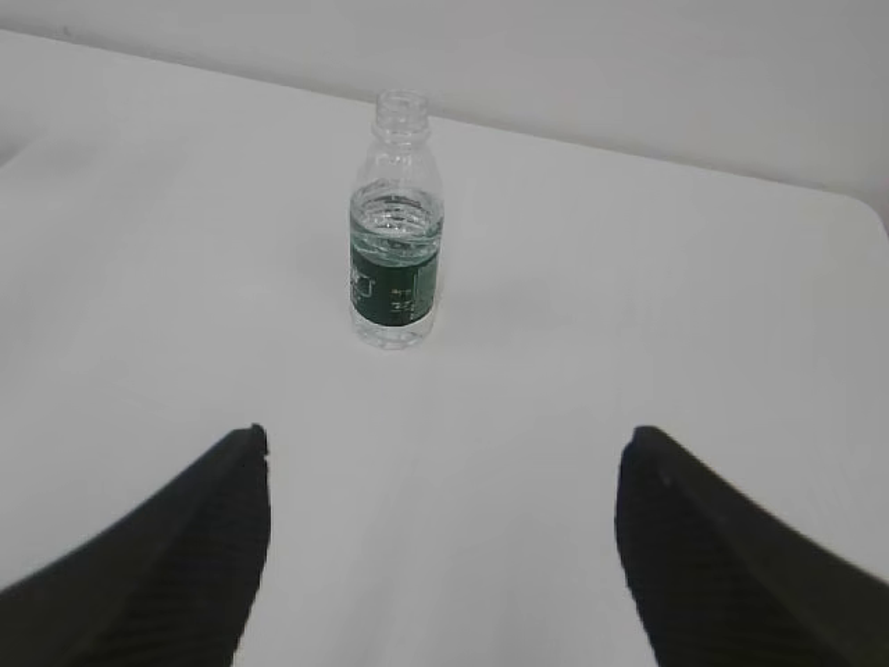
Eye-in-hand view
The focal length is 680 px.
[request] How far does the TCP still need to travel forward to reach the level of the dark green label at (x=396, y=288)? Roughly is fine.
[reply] 0.30m
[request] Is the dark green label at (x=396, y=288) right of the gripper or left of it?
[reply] left
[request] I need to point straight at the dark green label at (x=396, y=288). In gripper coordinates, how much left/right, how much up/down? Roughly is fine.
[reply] left: 0.02m; down: 0.09m
